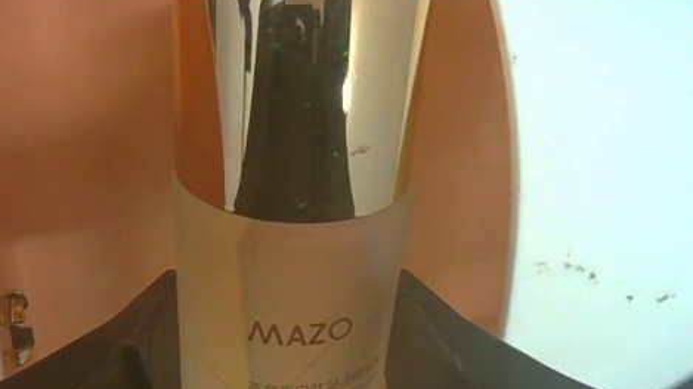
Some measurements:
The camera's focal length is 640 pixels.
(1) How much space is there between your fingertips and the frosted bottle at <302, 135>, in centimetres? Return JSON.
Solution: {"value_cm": 5.7}
